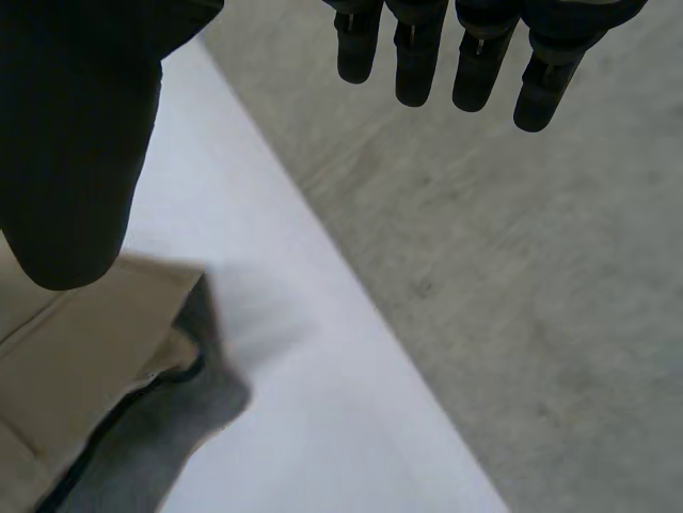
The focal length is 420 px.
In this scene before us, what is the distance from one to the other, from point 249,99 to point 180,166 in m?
0.27

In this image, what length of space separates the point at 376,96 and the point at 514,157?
19.3 centimetres

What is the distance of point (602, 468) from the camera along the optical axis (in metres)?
0.48

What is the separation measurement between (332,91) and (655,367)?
0.51 metres

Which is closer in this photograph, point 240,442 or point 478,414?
point 240,442

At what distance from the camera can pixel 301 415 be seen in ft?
1.01

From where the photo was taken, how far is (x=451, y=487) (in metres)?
0.43

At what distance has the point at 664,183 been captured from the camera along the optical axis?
16.96 inches

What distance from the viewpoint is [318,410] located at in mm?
328

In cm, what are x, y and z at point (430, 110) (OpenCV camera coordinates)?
(11.6, -17.8, 52.5)

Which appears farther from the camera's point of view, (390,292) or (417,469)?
(390,292)

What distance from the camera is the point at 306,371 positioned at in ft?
1.15

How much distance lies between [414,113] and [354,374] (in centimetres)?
33.0

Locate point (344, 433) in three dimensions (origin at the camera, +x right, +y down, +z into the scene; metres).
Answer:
(0.005, 0.144, 0.336)

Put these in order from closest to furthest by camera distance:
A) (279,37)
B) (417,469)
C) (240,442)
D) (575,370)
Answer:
(240,442)
(417,469)
(575,370)
(279,37)

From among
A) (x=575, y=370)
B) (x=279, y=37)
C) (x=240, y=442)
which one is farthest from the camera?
(x=279, y=37)

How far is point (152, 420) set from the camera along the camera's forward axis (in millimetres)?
215

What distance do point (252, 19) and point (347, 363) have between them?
507 mm

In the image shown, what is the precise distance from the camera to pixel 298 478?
269 millimetres

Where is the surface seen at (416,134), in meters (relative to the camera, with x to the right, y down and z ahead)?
(0.100, -0.151, 0.533)

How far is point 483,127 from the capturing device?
1.639 ft

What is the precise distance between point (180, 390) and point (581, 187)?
44.9 centimetres

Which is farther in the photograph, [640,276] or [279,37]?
[279,37]
